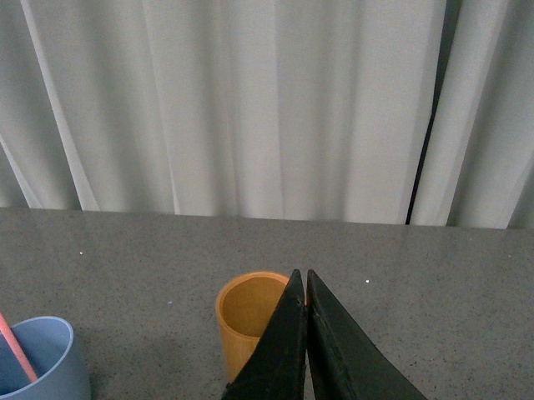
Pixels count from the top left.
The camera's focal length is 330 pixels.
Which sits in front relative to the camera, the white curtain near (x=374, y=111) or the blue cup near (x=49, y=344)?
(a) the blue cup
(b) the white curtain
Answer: (a) the blue cup
